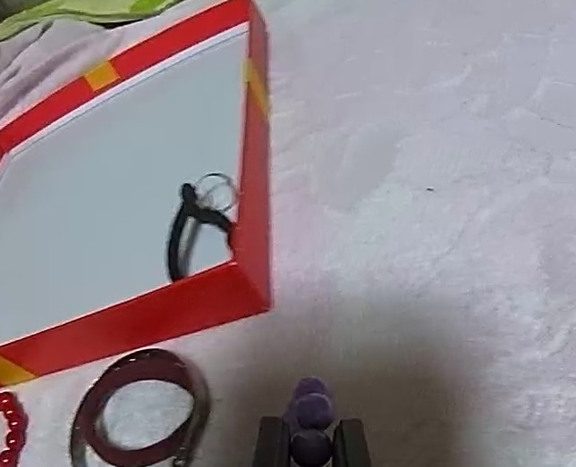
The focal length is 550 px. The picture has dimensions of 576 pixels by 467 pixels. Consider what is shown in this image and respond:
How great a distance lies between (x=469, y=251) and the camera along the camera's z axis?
0.196 metres

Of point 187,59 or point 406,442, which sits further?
point 187,59

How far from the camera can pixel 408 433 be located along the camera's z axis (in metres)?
0.156

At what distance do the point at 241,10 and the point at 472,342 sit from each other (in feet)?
1.007

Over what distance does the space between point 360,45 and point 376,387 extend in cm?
23.6

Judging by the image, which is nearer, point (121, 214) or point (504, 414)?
point (504, 414)

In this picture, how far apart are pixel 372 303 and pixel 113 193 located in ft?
0.597

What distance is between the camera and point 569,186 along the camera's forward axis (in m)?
0.197

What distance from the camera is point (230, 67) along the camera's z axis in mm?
358

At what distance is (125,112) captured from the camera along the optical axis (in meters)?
0.382

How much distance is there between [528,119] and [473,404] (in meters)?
0.141

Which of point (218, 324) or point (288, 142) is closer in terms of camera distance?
point (218, 324)

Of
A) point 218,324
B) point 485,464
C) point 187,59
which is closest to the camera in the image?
point 485,464

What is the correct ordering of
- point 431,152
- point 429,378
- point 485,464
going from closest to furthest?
point 485,464, point 429,378, point 431,152

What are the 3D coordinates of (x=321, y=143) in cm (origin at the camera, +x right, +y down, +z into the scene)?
(1.7, -4.5, 27.4)

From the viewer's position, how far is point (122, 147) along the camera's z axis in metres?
0.344

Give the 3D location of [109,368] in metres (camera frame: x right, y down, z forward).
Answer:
(-0.075, 0.055, 0.216)

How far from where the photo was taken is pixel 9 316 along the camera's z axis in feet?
0.915

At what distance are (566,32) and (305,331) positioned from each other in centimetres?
22.4

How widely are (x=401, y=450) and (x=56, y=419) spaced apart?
151mm

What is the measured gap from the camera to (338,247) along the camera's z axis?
221mm

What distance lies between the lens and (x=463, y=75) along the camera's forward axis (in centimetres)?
27.1

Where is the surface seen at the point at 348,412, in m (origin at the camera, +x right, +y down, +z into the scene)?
(0.019, 0.057, 0.169)
